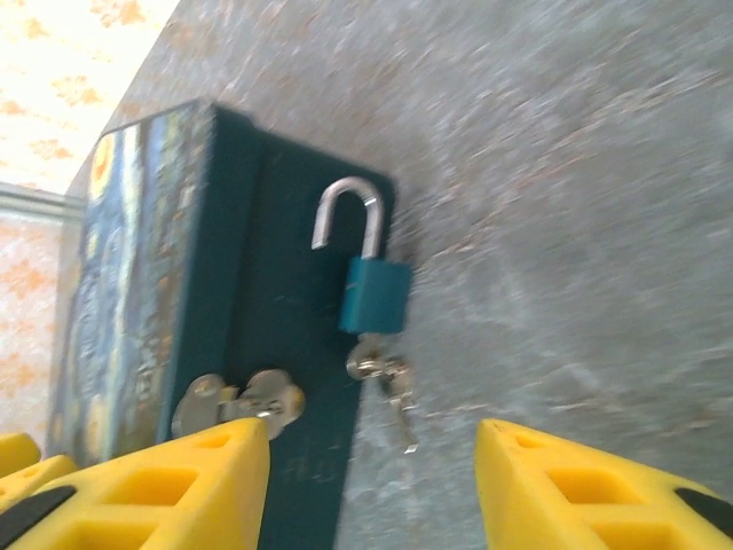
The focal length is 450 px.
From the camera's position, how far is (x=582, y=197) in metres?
0.119

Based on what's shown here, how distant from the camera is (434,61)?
16.2cm

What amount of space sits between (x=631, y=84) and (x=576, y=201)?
0.032m

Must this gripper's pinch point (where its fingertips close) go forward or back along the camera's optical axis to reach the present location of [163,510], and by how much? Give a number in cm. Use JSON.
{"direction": "back", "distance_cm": 3.4}

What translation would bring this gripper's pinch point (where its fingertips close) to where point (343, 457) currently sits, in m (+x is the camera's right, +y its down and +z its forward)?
(-0.011, 0.034, 0.073)

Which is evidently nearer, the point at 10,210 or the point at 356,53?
the point at 356,53

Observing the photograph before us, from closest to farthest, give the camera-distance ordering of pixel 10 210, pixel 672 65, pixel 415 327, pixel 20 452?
1. pixel 672 65
2. pixel 415 327
3. pixel 20 452
4. pixel 10 210

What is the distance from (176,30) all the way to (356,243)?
0.340 meters

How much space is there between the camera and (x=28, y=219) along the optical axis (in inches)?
26.86

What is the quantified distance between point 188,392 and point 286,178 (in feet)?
0.221

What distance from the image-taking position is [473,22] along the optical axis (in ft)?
0.497

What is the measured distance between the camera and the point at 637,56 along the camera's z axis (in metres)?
0.113

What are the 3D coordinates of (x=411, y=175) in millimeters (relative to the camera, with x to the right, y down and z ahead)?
(15, -35, 164)

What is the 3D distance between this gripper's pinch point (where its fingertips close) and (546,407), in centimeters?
5.3

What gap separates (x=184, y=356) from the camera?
0.401 feet

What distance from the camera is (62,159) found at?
60.9cm

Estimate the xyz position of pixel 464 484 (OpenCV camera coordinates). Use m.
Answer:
(0.028, 0.064, 0.134)

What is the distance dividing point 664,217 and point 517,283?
4.0cm

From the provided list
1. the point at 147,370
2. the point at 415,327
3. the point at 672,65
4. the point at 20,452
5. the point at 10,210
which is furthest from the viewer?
the point at 10,210

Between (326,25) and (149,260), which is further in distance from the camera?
(326,25)

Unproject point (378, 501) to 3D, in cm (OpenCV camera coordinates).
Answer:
(0.3, 8.1, 15.8)

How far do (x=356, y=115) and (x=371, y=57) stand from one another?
0.97 inches

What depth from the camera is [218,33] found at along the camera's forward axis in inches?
12.33

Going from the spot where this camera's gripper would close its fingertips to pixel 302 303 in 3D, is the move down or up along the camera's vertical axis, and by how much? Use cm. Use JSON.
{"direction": "up", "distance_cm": 2.5}

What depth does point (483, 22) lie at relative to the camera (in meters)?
0.149

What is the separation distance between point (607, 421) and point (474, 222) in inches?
2.63
